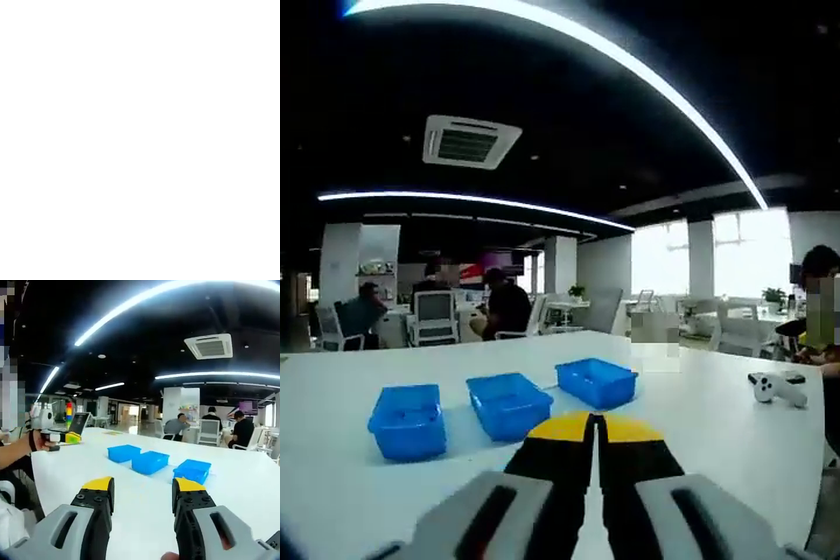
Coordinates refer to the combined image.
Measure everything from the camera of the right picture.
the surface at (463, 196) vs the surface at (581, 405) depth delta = 3.18 m
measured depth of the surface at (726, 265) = 4.00 m
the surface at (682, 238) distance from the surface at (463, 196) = 4.35 m
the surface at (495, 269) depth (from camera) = 2.46 m
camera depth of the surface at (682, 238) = 4.79 m
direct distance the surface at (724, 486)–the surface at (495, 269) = 2.47 m
